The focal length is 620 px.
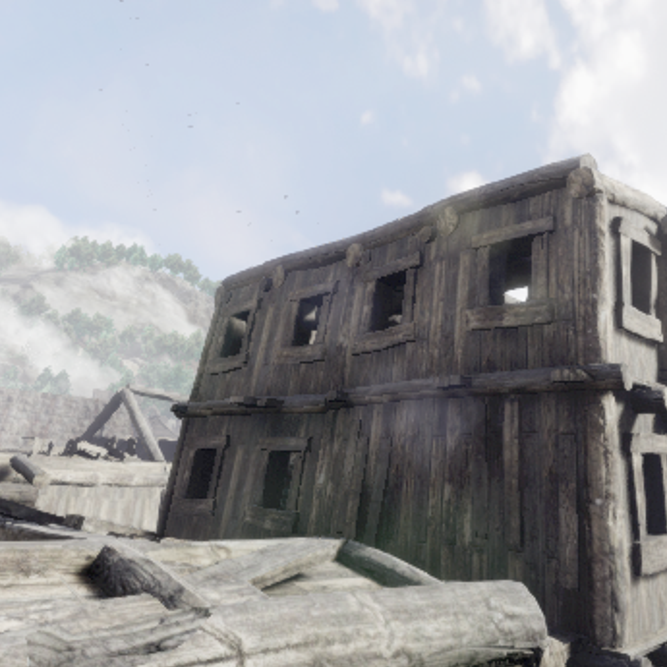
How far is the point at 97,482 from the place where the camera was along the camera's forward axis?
22.3 meters

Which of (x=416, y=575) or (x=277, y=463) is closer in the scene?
(x=416, y=575)

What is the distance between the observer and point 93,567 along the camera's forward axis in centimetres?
473

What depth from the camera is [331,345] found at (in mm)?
10653

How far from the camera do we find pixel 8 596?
4195 millimetres

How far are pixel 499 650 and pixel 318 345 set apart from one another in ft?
23.4

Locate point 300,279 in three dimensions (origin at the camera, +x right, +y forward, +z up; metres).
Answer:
(-0.52, 12.07, 1.03)

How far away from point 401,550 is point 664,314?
193 inches

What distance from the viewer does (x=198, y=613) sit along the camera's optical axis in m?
3.08

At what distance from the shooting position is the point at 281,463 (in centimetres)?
1113

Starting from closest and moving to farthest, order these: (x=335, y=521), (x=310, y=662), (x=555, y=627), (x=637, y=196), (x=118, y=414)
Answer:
(x=310, y=662) < (x=555, y=627) < (x=637, y=196) < (x=335, y=521) < (x=118, y=414)

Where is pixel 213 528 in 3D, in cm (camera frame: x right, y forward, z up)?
(-197, 1164, -343)

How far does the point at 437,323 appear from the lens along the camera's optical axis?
8.79m

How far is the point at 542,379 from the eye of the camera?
7.02 metres

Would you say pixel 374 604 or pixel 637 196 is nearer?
pixel 374 604

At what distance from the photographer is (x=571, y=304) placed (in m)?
7.10

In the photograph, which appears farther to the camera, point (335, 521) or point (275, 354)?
point (275, 354)

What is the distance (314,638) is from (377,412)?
605cm

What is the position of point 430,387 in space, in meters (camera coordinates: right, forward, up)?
(1.37, 8.40, -0.75)

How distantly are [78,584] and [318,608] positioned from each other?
197 centimetres

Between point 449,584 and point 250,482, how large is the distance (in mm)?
7462

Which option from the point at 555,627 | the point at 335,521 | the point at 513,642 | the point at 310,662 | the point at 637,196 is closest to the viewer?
the point at 310,662

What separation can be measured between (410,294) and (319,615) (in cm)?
649
